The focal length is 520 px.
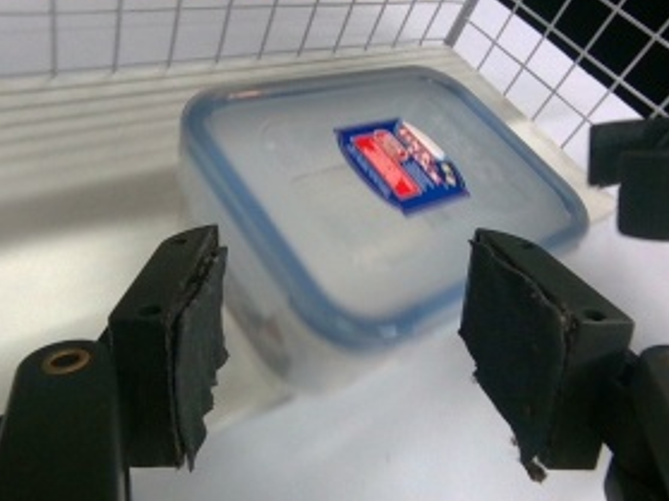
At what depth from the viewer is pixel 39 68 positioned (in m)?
0.206

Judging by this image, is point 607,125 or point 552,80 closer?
point 607,125

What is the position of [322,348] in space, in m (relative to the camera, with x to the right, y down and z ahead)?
(-0.003, 0.020, 0.106)

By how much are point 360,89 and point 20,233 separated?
12.2 centimetres

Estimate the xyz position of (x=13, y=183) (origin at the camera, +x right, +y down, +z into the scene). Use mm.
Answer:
(-109, -23, 168)

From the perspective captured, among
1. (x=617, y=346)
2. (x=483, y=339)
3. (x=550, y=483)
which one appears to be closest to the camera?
(x=617, y=346)

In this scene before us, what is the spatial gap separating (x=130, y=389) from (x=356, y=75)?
0.148 m

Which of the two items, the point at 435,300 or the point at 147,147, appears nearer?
the point at 435,300

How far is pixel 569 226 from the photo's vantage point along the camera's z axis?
0.574 feet

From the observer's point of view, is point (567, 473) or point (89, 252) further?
point (567, 473)

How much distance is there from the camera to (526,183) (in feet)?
0.594

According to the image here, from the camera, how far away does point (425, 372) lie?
0.201 meters

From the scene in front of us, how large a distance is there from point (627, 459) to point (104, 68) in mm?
232

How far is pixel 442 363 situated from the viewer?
0.207 metres

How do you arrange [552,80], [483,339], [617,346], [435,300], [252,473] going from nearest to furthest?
[617,346], [483,339], [435,300], [252,473], [552,80]

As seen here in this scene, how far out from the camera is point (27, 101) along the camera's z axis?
0.632 ft

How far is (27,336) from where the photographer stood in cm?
14.1

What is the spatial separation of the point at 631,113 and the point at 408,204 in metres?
0.368

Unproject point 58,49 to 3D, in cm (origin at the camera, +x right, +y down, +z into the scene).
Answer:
(-12.1, -8.8, 21.9)

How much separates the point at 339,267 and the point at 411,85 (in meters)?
0.105

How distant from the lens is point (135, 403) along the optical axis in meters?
0.070

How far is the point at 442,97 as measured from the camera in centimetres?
19.8

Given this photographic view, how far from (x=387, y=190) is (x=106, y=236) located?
94 mm
